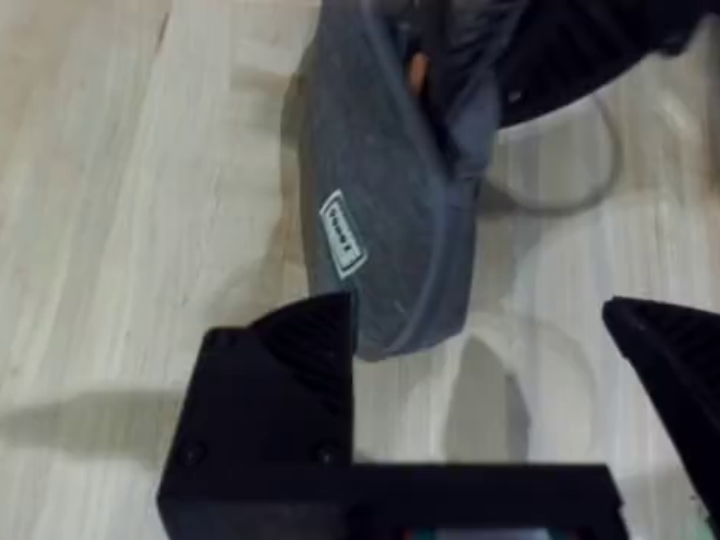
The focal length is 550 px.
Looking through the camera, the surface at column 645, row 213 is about 37.8 cm away.
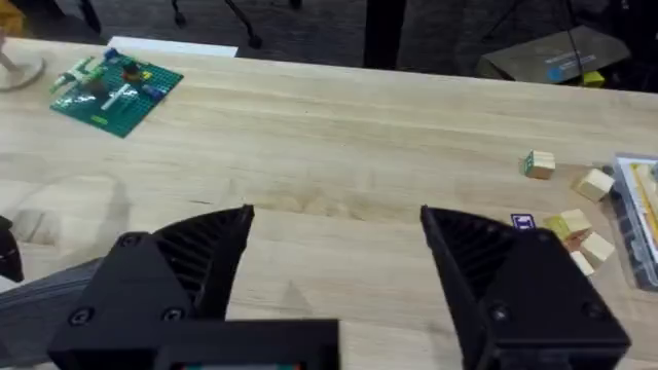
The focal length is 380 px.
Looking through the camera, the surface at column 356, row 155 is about 59.0 cm away.
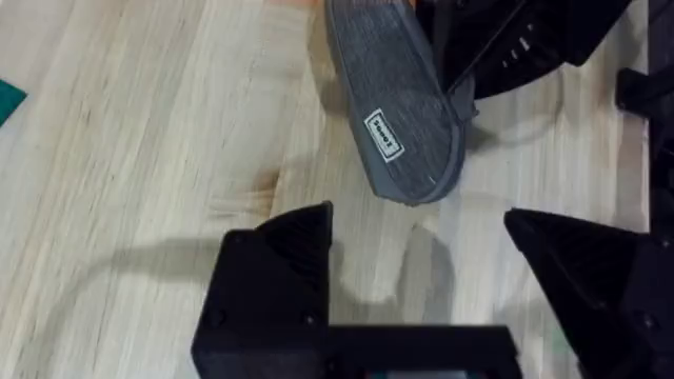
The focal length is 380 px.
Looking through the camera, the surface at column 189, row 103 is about 30.4 cm away.
